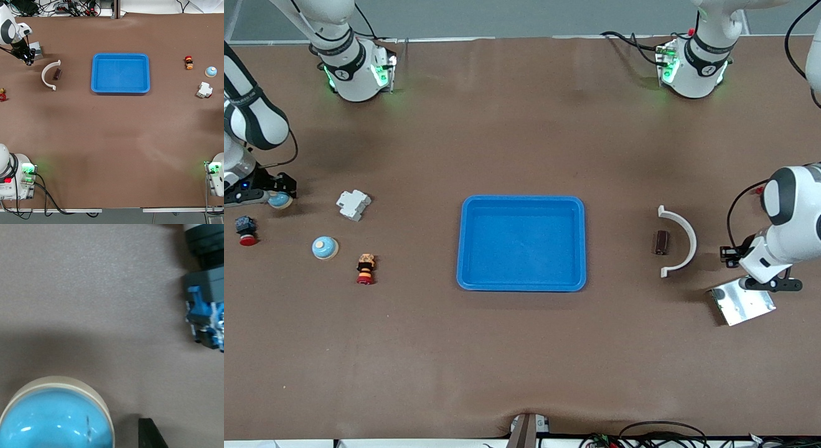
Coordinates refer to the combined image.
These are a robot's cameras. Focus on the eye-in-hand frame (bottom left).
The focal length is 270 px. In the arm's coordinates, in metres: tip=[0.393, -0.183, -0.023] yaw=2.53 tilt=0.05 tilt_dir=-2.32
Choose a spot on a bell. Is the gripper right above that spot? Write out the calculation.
Bell: pixel (56, 429)
Going straight down, the gripper lands at: (60, 424)
Gap right in the picture ≈ 0.001 m
Gap up in the picture ≈ 0.018 m
Picture right, in the arm's axes = (cos(yaw), sin(yaw)) = (cos(2.53), sin(2.53)) = (-0.819, 0.574)
Picture up, in the arm's axes = (-sin(yaw), cos(yaw)) = (-0.574, -0.819)
Move = gap right · picture right + gap up · picture up = 0.001 · (-0.819, 0.574) + 0.018 · (-0.574, -0.819) = (-0.011, -0.014) m
Goal = tip + move = (0.393, -0.183) + (-0.011, -0.014) = (0.382, -0.197) m
Distance to move = √((-0.011)² + (-0.014)²) = 0.018 m
Lined up (within 0.02 m)? 0.018 < 0.02, so yes
